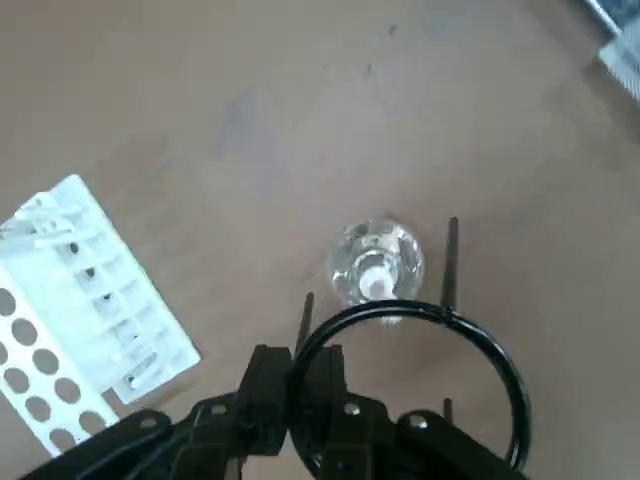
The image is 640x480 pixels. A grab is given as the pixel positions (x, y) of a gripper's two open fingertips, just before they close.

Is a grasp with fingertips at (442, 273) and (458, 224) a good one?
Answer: Yes

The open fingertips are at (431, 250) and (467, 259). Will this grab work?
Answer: Yes

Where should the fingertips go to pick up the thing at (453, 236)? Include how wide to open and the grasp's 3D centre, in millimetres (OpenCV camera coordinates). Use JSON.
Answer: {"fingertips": [[428, 241], [473, 257]], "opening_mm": 41, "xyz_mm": [111, 5, 336]}

